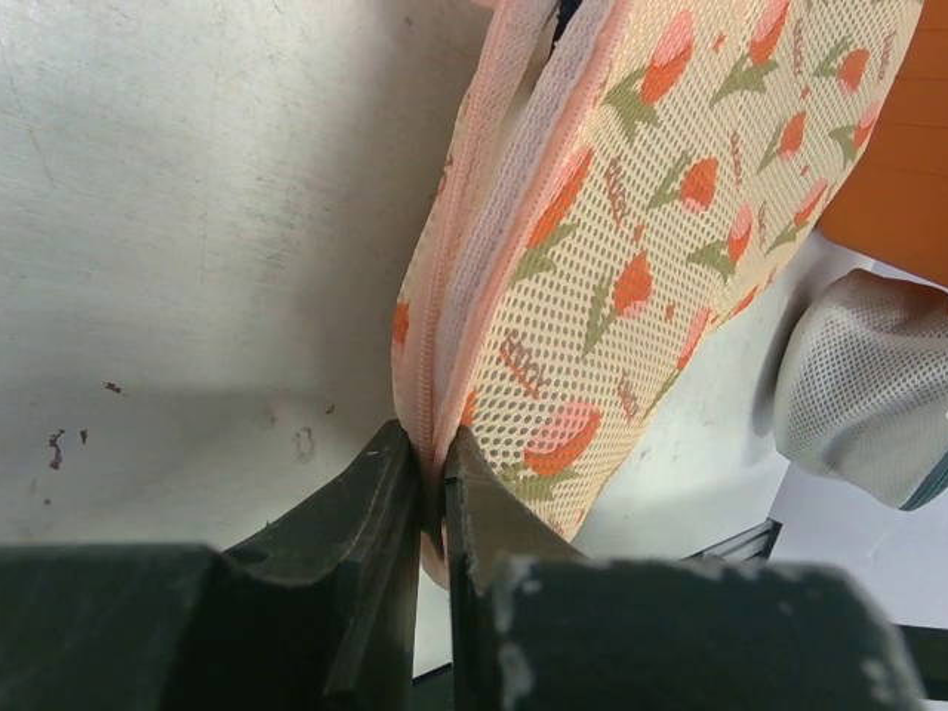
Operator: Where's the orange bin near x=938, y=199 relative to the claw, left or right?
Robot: Right.
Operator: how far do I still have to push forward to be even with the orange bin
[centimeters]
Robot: 23.7 centimetres.
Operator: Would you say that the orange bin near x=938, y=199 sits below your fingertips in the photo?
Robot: No.
